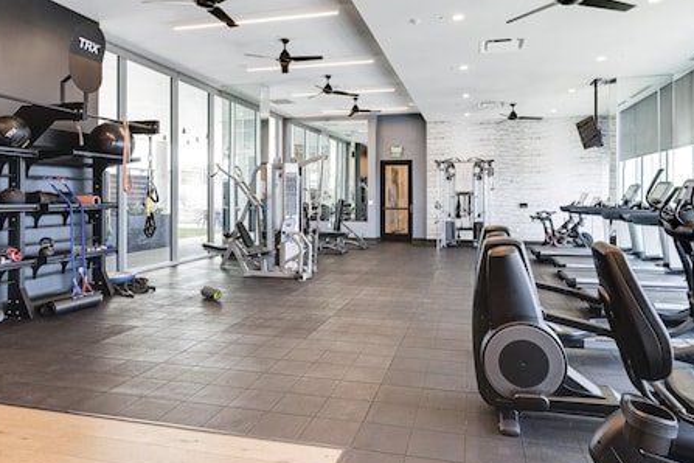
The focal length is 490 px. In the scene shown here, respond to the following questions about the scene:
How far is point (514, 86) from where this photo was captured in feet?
29.0

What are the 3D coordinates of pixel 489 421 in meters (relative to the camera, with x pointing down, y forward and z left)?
(1.07, 2.85, -0.81)

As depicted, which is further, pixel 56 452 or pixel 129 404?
pixel 129 404

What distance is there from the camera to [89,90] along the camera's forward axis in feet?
17.9

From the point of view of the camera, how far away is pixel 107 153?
5833 millimetres

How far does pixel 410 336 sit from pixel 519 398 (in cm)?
184

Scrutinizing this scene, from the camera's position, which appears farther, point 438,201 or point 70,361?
point 438,201

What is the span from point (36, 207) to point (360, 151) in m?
15.2

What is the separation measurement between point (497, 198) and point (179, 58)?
843cm

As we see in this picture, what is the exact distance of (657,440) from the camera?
166 cm

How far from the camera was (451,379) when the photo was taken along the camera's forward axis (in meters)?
3.48

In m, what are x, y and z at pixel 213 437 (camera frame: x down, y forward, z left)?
(1.08, 2.69, 0.71)

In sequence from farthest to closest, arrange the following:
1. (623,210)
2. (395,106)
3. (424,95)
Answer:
(395,106), (424,95), (623,210)

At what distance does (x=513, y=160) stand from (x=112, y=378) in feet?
36.4

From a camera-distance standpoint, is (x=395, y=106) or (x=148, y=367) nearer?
(x=148, y=367)

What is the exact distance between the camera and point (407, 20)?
548 centimetres

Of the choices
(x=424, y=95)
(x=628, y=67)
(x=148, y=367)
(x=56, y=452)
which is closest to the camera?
(x=56, y=452)

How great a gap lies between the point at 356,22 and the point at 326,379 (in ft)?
15.5

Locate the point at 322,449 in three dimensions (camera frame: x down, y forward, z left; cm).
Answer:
(109, 256, 12)

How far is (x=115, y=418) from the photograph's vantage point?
9.54ft

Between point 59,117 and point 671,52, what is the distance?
7.91 m

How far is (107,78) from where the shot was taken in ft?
23.9

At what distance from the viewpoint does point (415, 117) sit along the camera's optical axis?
13179 mm
